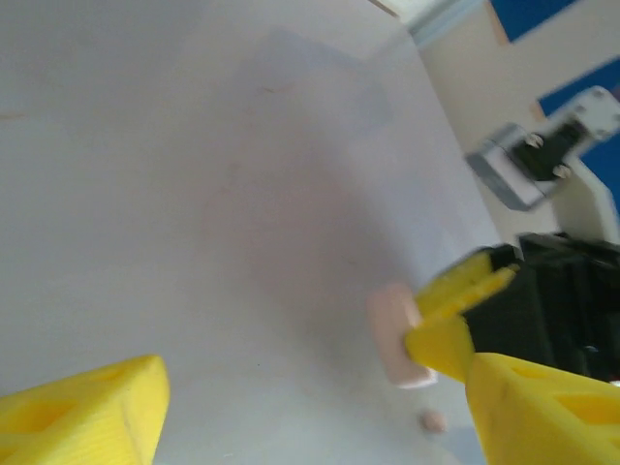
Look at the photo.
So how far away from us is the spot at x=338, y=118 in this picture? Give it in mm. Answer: Approx. 400 mm
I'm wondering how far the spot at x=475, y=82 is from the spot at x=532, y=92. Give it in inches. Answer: Approx. 4.0 in
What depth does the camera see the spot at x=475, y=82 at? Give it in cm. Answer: Approx. 70.3 cm
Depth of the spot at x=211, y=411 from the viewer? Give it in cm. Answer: Approx. 19.6 cm
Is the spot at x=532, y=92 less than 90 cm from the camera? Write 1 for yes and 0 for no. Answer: 1
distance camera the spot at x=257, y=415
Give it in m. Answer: Approx. 0.214 m
